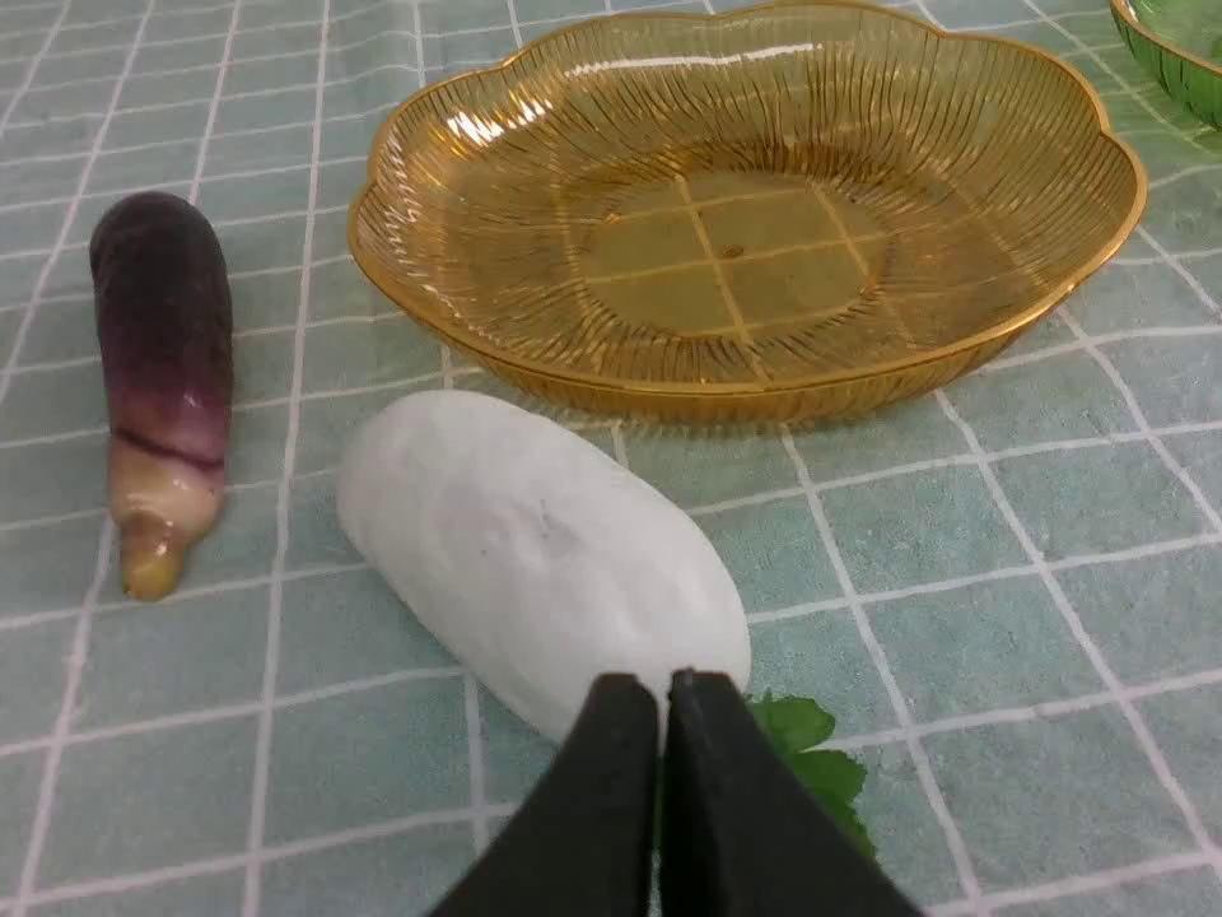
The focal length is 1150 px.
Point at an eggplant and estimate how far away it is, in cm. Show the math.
Location: (163, 371)
Endpoints: (106, 399), (233, 389)
Apparent size = sqrt((233 - 106)^2 + (399 - 389)^2) = 127 px
Physical size: about 3.4 cm
Depth = focal length * physical size / apparent size = 1150 * 3.4 / 127 = 30.8 cm
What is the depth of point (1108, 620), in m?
0.273
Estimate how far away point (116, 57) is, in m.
0.560
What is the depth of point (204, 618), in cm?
29.3
